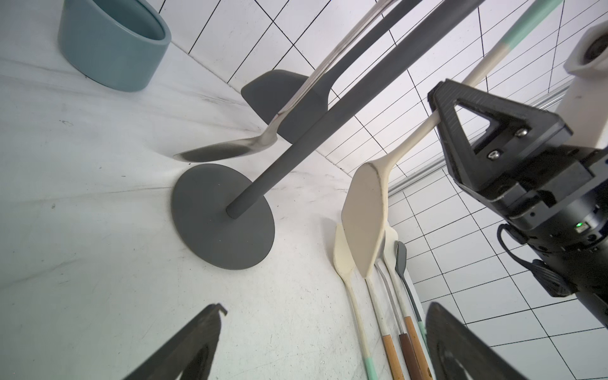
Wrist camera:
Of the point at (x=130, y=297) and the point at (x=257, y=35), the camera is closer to the point at (x=130, y=297).
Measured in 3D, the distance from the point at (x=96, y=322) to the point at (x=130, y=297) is 0.021 m.
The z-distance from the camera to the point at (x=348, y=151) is 0.685 m.
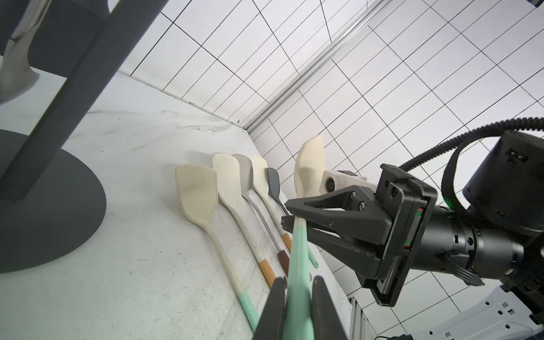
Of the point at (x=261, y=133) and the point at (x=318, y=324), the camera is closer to the point at (x=318, y=324).
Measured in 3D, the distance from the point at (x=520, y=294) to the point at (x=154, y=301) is 0.355 m.
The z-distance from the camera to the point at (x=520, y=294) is 0.164 m.
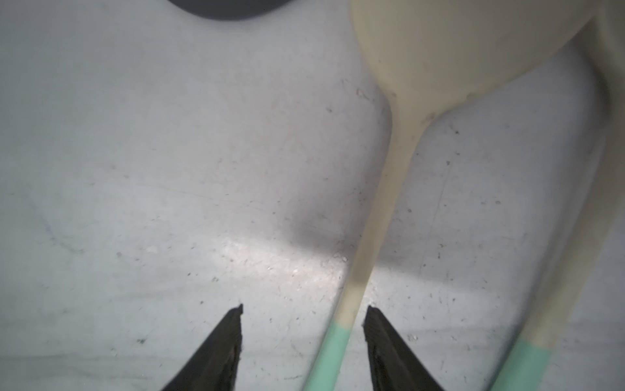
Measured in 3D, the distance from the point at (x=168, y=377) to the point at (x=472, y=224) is 0.232 m.
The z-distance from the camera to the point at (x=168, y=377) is 0.168 m.
